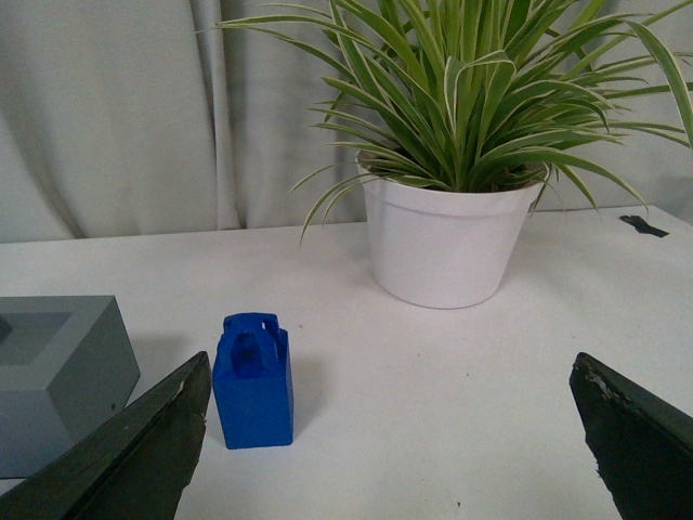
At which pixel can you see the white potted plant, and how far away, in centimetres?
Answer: (448, 242), 38.6 cm
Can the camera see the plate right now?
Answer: No
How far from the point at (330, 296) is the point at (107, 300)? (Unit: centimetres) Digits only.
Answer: 21.7
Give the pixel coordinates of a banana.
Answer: No banana in this image
